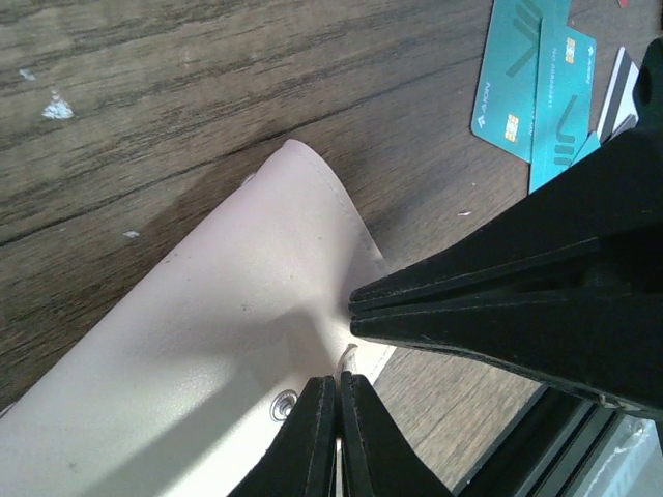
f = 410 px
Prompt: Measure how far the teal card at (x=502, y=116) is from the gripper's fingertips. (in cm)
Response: 14.1

